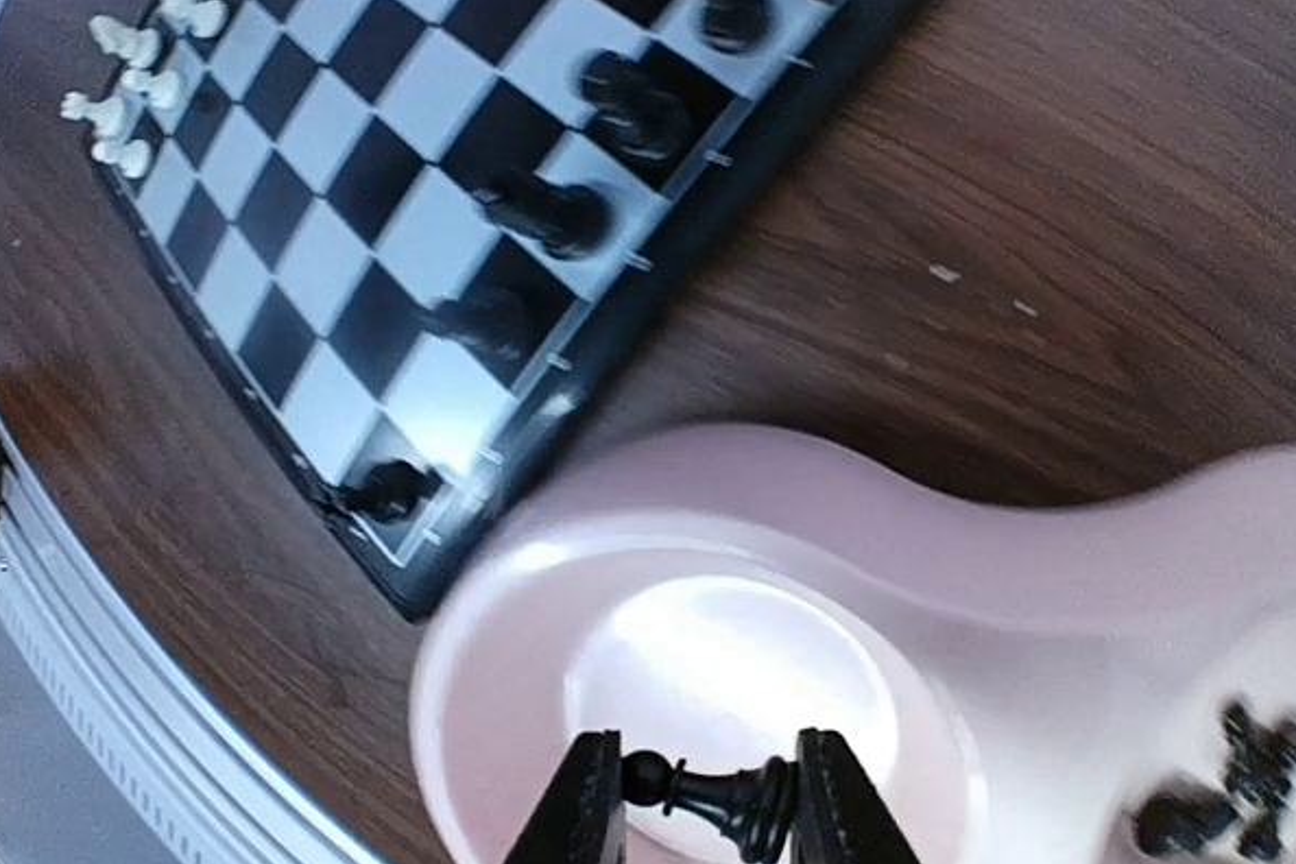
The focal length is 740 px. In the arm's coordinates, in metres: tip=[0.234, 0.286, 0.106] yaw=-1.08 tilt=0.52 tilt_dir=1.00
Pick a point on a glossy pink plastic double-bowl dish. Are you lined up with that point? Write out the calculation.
Glossy pink plastic double-bowl dish: at (712, 592)
Going straight down, the gripper lands at: (707, 771)
Error right in the picture ≈ -0.021 m
Error up in the picture ≈ 0.005 m
Picture right, in the arm's axes = (cos(yaw), sin(yaw)) = (cos(-1.08), sin(-1.08)) = (0.471, -0.882)
Picture up, in the arm's axes = (-sin(yaw), cos(yaw)) = (0.882, 0.471)
Move = error right × picture right + error up × picture up = -0.021 × (0.471, -0.882) + 0.005 × (0.882, 0.471) = (-0.005, 0.021) m
Target = tip + move = (0.234, 0.286) + (-0.005, 0.021) = (0.229, 0.307) m
Length of the move = √((-0.005)² + 0.021²) = 0.022 m
Lined up (within 0.02 m)? 0.022 ≥ 0.02, so no
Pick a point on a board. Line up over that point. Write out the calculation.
Board: at (396, 62)
Going straight down, the gripper lands at: (707, 771)
Error right in the picture ≈ -0.113 m
Error up in the picture ≈ 0.155 m
Picture right, in the arm's axes = (cos(yaw), sin(yaw)) = (cos(-1.08), sin(-1.08)) = (0.471, -0.882)
Picture up, in the arm's axes = (-sin(yaw), cos(yaw)) = (0.882, 0.471)
Move = error right × picture right + error up × picture up = -0.113 × (0.471, -0.882) + 0.155 × (0.882, 0.471) = (0.083, 0.173) m
Target = tip + move = (0.234, 0.286) + (0.083, 0.173) = (0.317, 0.459) m
Length of the move = √(0.083² + 0.173²) = 0.192 m
Already lined up (within 0.02 m)? 0.192 ≥ 0.02, so no
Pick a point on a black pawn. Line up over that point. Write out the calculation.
Black pawn: at (736, 18)
Going straight down, the gripper lands at: (707, 771)
Error right in the picture ≈ -0.008 m, after correcting for the viewing angle (in raw pixels, the point is right of the landing spot)
Error up in the picture ≈ 0.142 m
Picture right, in the arm's axes = (cos(yaw), sin(yaw)) = (cos(-1.08), sin(-1.08)) = (0.471, -0.882)
Picture up, in the arm's axes = (-sin(yaw), cos(yaw)) = (0.882, 0.471)
Move = error right × picture right + error up × picture up = -0.008 × (0.471, -0.882) + 0.142 × (0.882, 0.471) = (0.121, 0.074) m
Target = tip + move = (0.234, 0.286) + (0.121, 0.074) = (0.355, 0.360) m
Length of the move = √(0.121² + 0.074²) = 0.142 m
Already lined up (within 0.02 m)? 0.142 ≥ 0.02, so no
